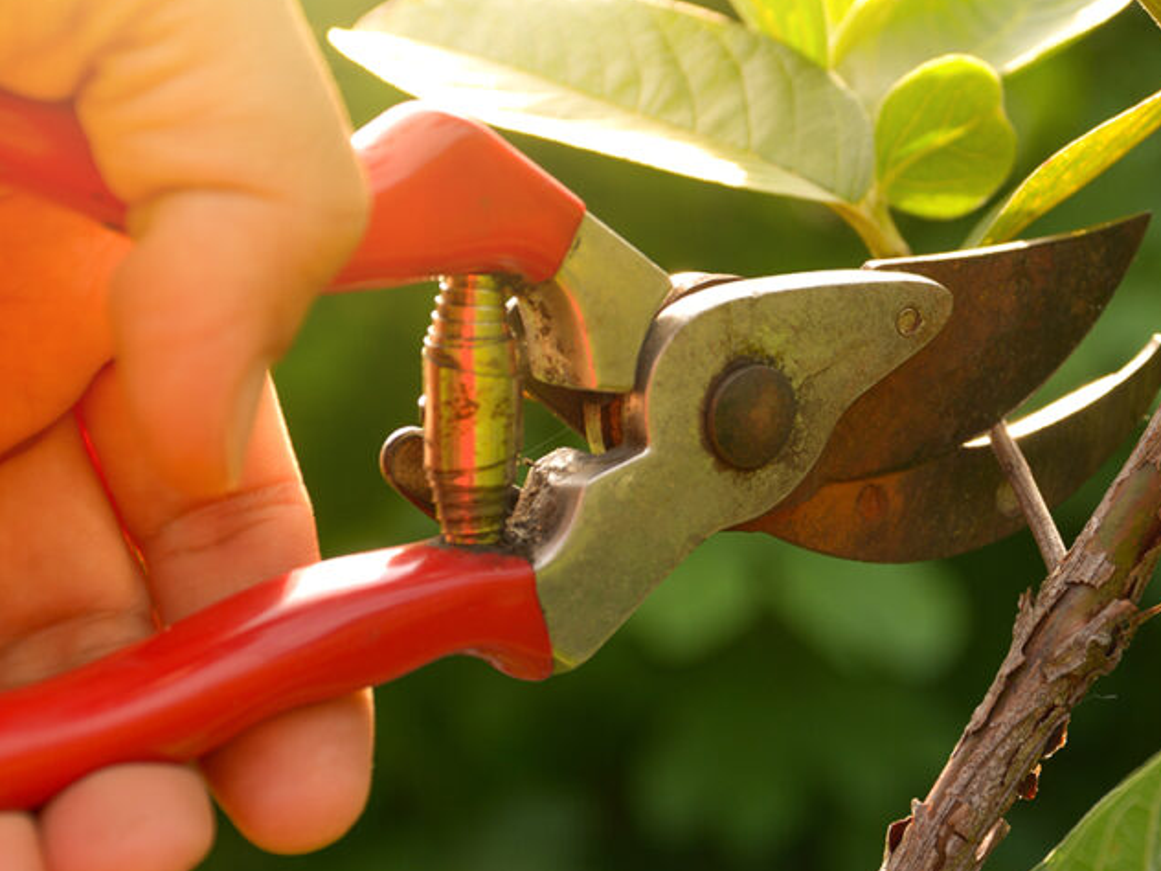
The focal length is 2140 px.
Relative to the camera, the twig located at column 1027, row 497 sits at a depth of 278 mm.
The straight-line distance between the spring coil located at column 471, row 408 and the twig located at column 1027, row 497 is 72 mm.
Relative to the camera, the metal blade located at column 974, row 478 sits at a depth of 292 mm.
The image puts the green leaf located at column 621, row 78 at a depth of 266 mm.
In the real scene, the green leaf located at column 621, row 78 and the shear jaw located at column 710, row 434 are separated by 46 mm, point to point.
